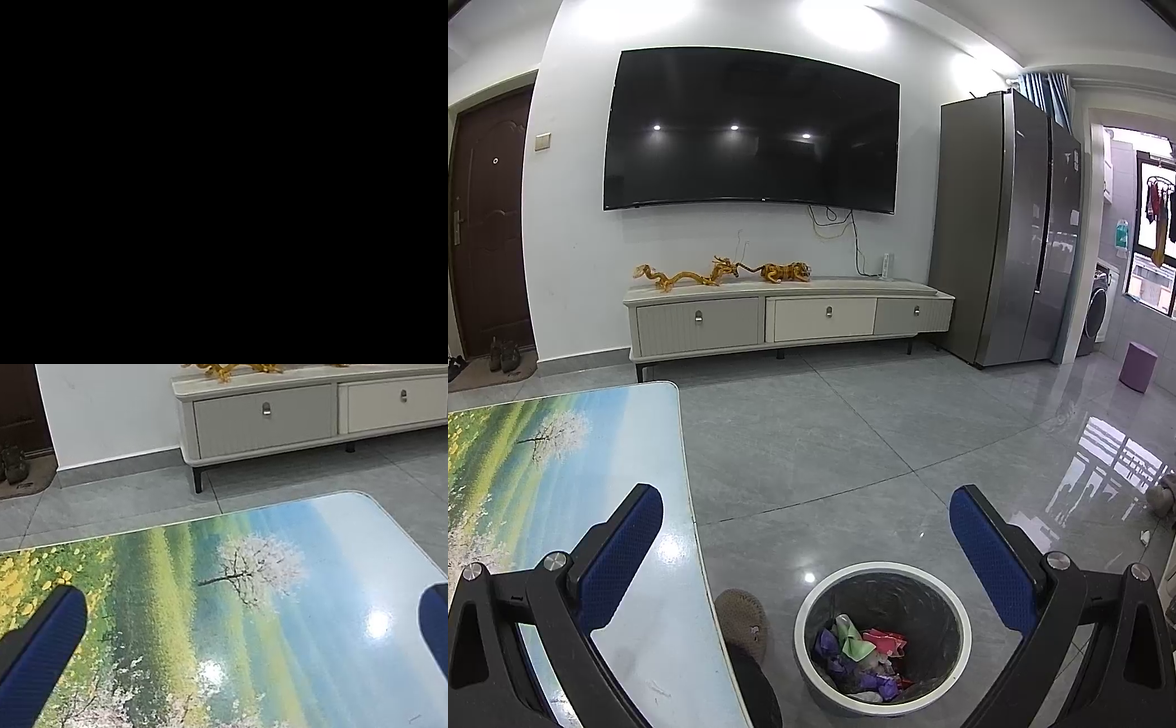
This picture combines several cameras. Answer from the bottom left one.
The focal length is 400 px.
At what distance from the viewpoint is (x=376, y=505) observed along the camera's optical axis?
0.51 metres

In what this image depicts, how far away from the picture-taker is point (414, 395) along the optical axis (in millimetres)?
1514

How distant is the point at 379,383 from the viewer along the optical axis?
1.46 meters

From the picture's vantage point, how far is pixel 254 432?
147.7 centimetres

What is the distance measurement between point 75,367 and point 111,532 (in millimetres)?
728

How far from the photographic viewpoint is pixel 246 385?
4.506 ft

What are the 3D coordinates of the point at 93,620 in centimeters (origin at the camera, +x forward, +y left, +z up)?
(39.8, 13.7, -8.2)

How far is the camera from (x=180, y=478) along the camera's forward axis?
1.71 metres

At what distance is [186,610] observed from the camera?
15.76 inches

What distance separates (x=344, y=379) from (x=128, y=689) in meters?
1.46

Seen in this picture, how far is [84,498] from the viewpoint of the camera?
1651 millimetres

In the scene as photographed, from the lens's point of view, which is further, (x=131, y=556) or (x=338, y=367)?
(x=338, y=367)

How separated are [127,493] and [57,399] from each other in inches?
20.59

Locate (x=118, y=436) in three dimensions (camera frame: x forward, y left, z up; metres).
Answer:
(1.688, 0.478, 0.475)

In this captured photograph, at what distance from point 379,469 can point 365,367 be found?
438 mm

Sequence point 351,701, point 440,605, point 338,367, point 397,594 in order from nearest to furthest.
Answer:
1. point 440,605
2. point 351,701
3. point 397,594
4. point 338,367

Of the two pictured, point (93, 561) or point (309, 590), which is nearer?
point (309, 590)

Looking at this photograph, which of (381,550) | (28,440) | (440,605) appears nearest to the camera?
(440,605)

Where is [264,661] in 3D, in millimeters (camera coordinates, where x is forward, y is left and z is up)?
(337, -34, -102)

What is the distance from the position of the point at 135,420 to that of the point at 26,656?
1709 mm

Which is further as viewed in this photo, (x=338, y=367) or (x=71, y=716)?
(x=338, y=367)

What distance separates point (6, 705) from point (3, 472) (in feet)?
7.18

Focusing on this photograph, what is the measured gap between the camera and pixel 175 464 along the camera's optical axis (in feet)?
5.92
